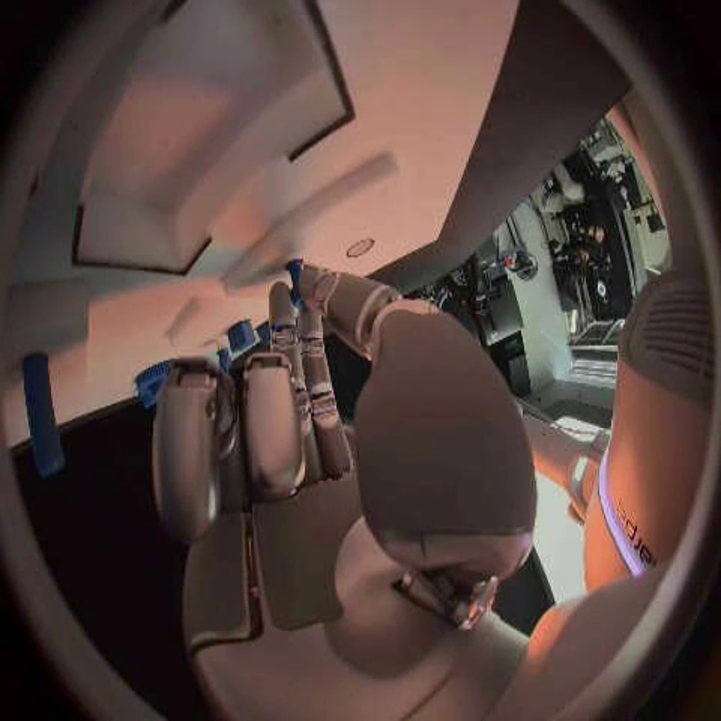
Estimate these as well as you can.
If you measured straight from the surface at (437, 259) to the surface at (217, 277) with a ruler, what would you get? They're about 13.4 inches apart.
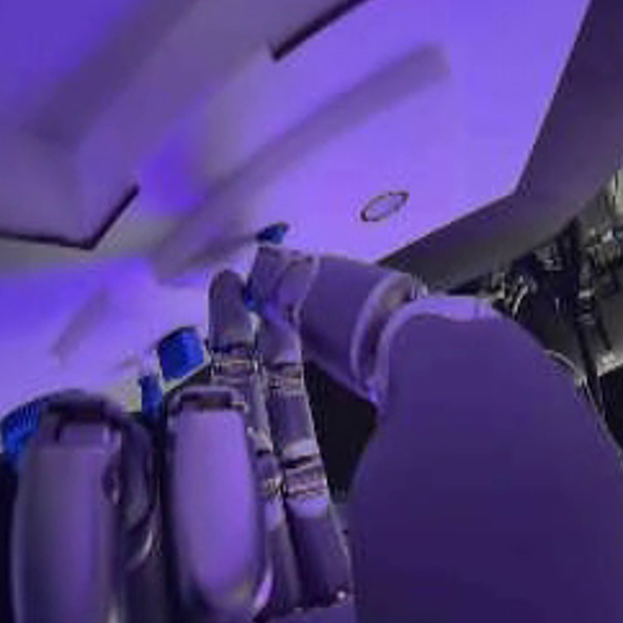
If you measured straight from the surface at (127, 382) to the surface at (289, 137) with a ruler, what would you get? They're about 7.6 inches apart.
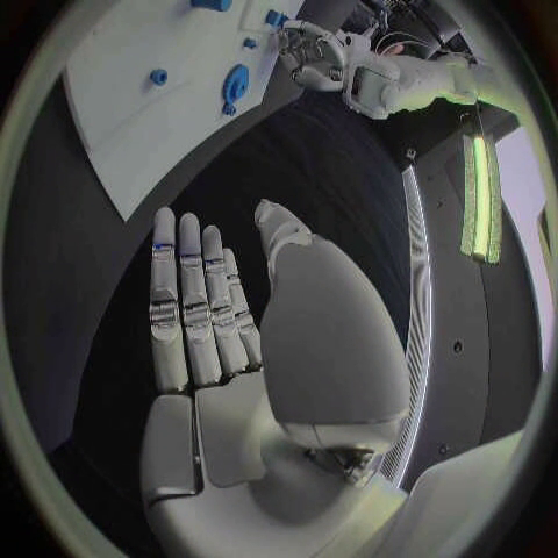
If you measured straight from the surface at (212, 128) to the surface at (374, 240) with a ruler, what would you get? They're about 47.9 inches apart.
